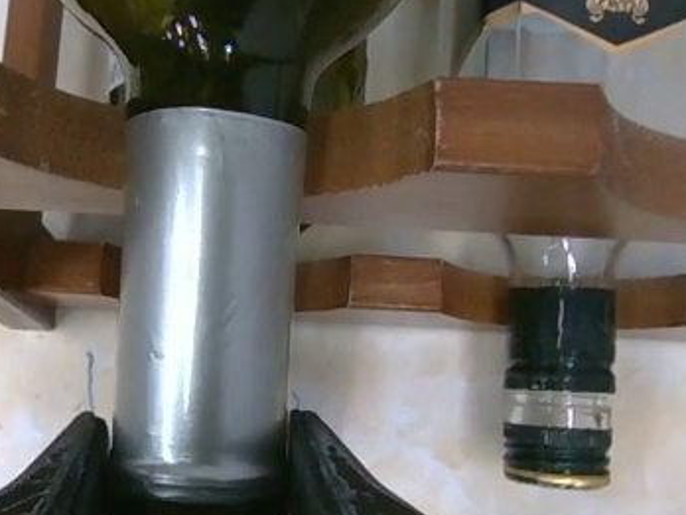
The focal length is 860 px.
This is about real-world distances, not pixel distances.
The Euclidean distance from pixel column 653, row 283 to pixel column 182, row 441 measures 17.9cm.
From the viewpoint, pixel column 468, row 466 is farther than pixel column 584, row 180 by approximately 13.9cm.
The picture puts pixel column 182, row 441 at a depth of 11.9cm.
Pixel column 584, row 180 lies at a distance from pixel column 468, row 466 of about 15.9cm.
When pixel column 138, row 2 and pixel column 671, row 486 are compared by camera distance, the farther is pixel column 671, row 486.
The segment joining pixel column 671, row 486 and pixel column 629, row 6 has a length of 14.7cm.
